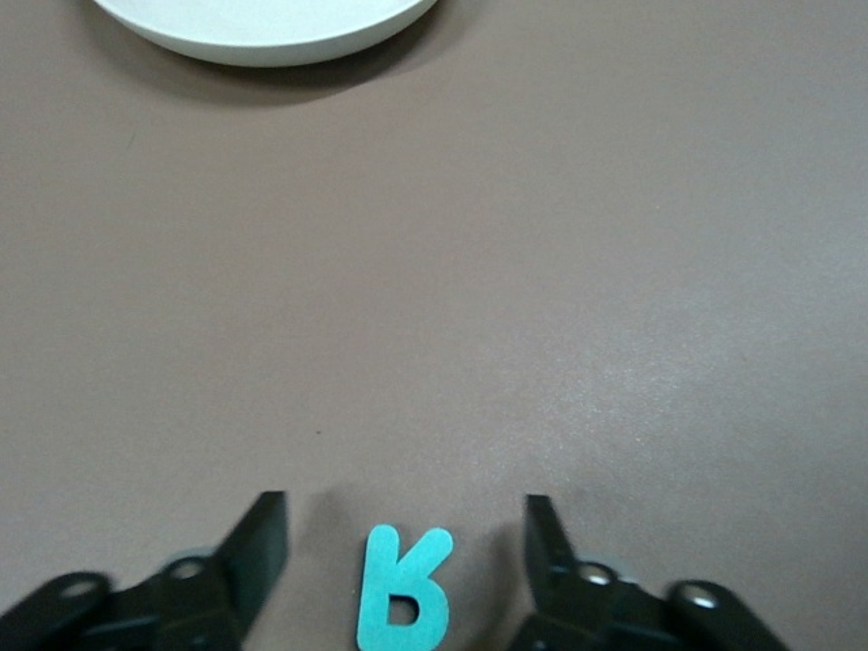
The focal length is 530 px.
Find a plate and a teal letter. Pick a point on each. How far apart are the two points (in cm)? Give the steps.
Plate: pixel (204, 23), depth: about 25.8 cm
Teal letter: pixel (389, 577), depth: about 15.1 cm
Difference across the image: about 24.6 cm
Depth difference = 25.8 - 15.1 = 10.7 cm
Total distance = sqrt(difference across the image^2 + depth difference^2) = sqrt(24.6^2 + 10.7^2) = 26.8 cm
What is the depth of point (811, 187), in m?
0.231
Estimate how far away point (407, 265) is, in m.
0.206
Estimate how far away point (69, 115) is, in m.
0.235
